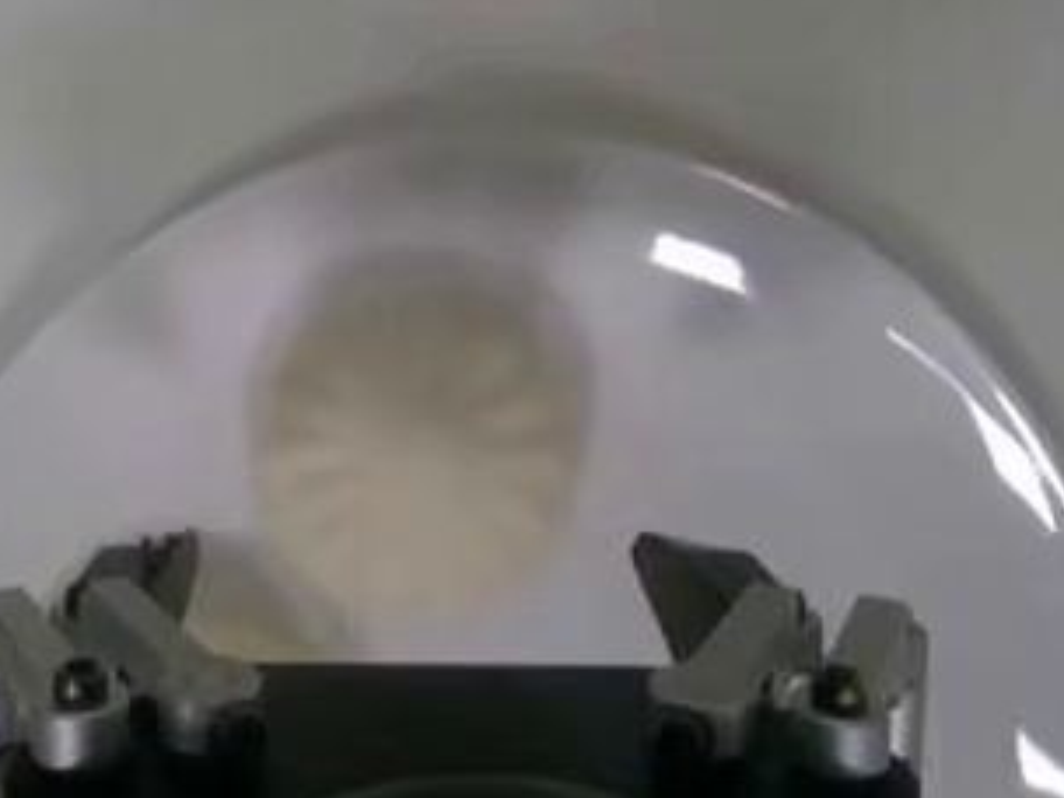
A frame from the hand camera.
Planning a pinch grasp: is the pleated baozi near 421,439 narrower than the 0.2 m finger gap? Yes
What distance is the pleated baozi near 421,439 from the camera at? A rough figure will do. 12 in
